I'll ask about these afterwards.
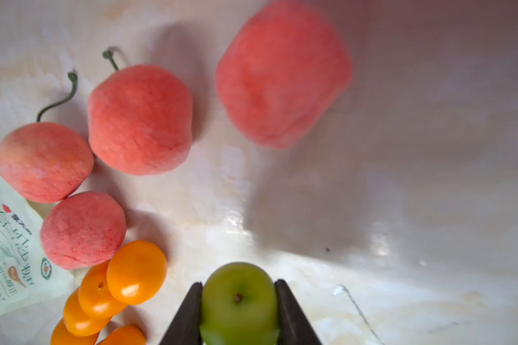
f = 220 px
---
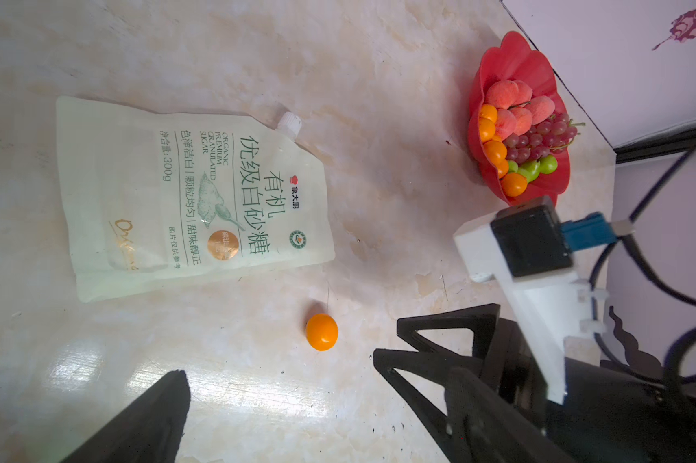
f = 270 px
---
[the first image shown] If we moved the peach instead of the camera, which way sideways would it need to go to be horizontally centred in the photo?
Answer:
Right
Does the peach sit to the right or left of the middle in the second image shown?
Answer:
Right
